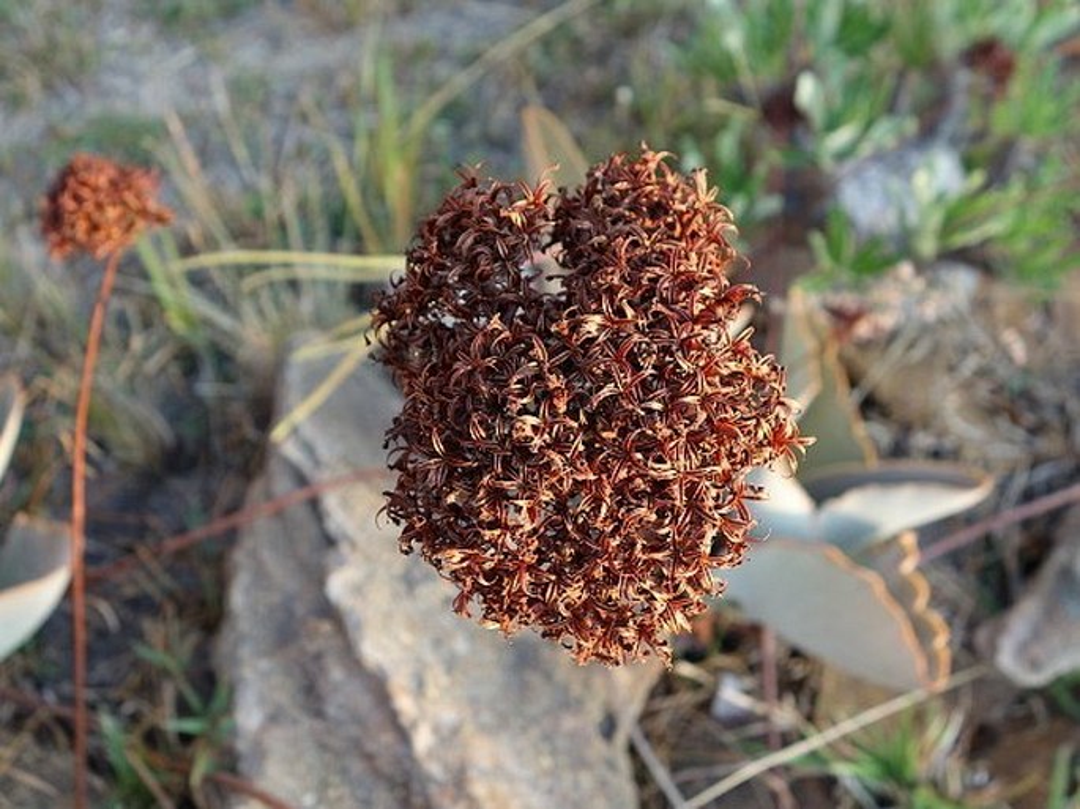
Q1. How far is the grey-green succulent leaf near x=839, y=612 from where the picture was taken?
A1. Approximately 73.2 centimeters.

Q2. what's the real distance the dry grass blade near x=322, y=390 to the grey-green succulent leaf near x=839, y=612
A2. approx 25.0 centimeters

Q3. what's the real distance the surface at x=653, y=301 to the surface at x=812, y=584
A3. I'd say 21.0 centimeters.

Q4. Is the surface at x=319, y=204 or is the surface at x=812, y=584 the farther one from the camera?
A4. The surface at x=319, y=204, it's more distant.

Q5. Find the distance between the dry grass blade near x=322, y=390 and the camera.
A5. Looks like 81.6 centimeters.

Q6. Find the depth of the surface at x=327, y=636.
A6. It's about 78.6 centimeters away.

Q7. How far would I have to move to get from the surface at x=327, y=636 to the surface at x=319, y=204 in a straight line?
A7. ~29.8 centimeters

